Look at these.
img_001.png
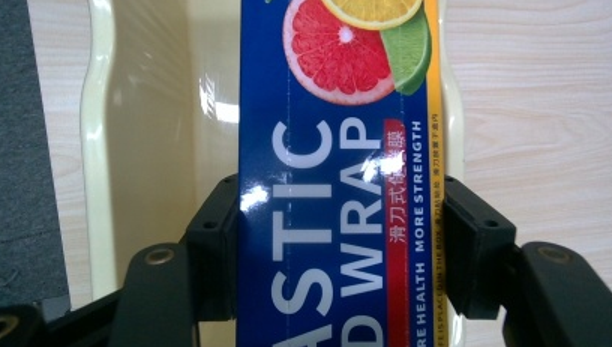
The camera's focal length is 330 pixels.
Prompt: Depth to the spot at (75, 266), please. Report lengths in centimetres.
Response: 28.5 cm.

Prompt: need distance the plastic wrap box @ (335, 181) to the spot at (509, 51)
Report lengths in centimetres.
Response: 33.5 cm.

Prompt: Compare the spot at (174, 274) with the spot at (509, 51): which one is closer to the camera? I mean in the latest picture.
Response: The spot at (174, 274).

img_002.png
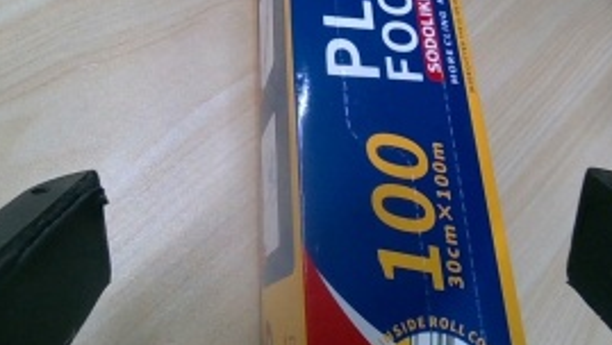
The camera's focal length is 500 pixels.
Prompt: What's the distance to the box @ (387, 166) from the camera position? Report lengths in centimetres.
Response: 11.2 cm.

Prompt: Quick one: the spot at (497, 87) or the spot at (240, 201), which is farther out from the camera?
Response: The spot at (497, 87).

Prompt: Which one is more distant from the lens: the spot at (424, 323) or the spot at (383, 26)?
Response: The spot at (383, 26).

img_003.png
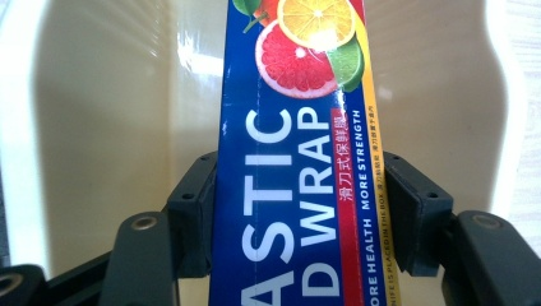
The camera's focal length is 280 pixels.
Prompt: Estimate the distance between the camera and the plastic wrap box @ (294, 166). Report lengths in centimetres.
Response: 8.3 cm.

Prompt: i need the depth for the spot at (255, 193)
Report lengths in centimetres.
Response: 8.1 cm.

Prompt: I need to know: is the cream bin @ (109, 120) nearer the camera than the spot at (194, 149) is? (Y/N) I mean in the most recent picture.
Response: Y.

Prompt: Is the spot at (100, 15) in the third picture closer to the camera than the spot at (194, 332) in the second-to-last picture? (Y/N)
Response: Y.

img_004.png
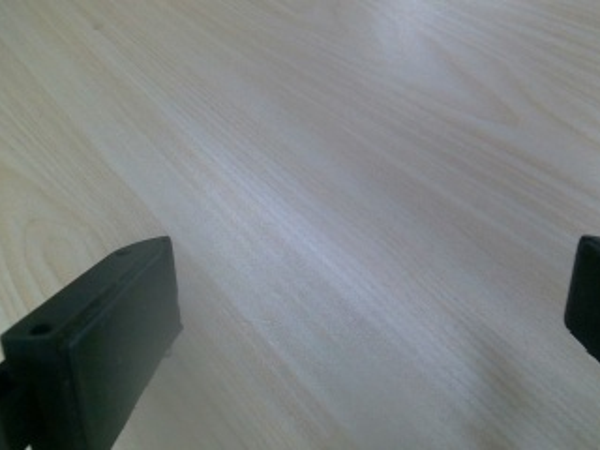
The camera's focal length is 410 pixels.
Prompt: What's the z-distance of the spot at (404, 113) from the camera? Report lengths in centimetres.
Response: 16.9 cm.

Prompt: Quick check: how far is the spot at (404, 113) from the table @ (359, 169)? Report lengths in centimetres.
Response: 3.5 cm.

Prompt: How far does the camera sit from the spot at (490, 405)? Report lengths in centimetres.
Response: 11.0 cm.

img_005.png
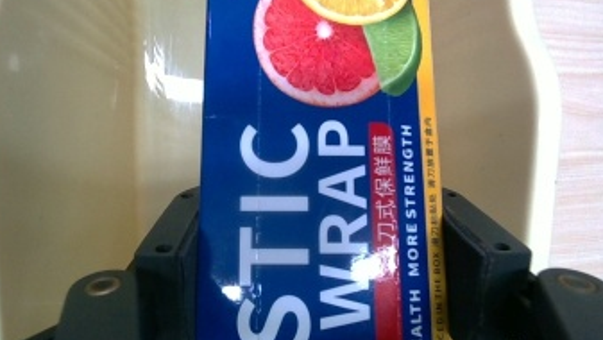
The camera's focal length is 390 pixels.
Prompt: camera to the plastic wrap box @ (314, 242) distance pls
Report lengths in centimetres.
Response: 8.0 cm.

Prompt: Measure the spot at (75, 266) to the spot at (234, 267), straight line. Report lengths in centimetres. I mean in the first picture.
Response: 28.5 cm.

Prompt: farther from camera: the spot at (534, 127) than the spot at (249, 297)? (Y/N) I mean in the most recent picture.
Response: Y.

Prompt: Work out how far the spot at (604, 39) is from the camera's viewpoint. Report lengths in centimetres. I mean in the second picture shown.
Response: 22.7 cm.

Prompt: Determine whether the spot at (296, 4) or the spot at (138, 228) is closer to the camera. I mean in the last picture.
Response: The spot at (296, 4).

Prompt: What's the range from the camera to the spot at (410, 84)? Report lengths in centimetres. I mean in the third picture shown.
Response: 14.8 cm.

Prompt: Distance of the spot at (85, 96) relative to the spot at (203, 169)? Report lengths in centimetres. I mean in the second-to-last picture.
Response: 8.1 cm.

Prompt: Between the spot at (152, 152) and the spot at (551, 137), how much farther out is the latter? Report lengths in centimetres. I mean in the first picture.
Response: 15.3 cm.

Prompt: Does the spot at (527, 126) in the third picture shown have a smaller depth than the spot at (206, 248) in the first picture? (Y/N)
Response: N.

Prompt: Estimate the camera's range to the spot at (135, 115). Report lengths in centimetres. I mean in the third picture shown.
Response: 15.4 cm.

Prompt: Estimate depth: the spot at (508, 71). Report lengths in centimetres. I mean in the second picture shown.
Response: 20.5 cm.

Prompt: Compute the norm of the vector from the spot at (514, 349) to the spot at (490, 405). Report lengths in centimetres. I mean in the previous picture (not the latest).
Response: 1.8 cm.

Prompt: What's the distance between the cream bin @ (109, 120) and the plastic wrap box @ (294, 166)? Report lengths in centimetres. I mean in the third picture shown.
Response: 8.8 cm.

